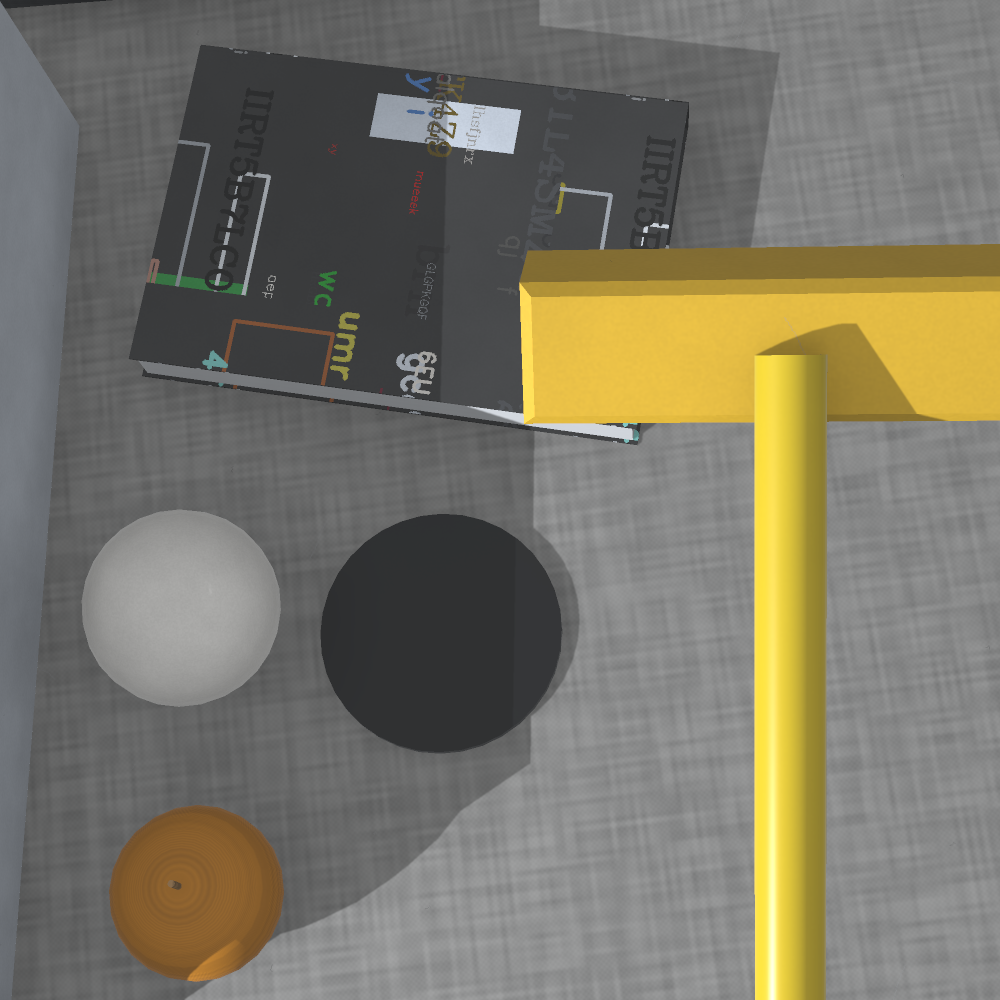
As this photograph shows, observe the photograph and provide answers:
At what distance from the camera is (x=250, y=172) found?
2.657ft

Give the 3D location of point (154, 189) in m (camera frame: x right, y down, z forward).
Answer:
(-0.143, -0.128, 0.835)

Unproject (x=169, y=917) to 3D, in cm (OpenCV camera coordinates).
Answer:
(-11.4, 14.5, 69.9)

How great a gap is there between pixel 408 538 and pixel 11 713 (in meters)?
0.163

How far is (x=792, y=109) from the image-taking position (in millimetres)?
821

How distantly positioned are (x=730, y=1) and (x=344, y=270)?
19.9cm

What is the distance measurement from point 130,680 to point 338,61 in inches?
10.60

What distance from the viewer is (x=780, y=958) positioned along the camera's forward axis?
33.8 centimetres

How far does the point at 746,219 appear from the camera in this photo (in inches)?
31.90

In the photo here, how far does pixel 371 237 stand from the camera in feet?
2.618

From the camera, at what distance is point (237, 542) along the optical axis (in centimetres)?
73.4

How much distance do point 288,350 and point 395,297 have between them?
0.047 metres

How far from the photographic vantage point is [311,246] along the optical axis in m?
0.799

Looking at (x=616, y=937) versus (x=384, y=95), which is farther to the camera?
(x=384, y=95)

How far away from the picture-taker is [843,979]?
72.9cm

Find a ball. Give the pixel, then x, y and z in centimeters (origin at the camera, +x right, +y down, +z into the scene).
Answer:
(181, 607), at (-11.2, 3.8, 71.3)

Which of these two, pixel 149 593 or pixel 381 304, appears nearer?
pixel 149 593
